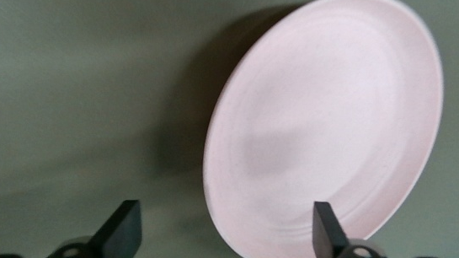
Q1. Homework: given the wrist camera view, must the robot's hand move up or down to point directly at the pink plate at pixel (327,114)?
A) up
B) down
A1. A) up

Q2. What's the camera's distance to the pink plate?
A) 24.6cm
B) 35.1cm
C) 50.1cm
D) 17.2cm
A2. A) 24.6cm

Q3. Lateral offset, tool tip to the pink plate?
A) left 7.1cm
B) right 7.1cm
A3. B) right 7.1cm

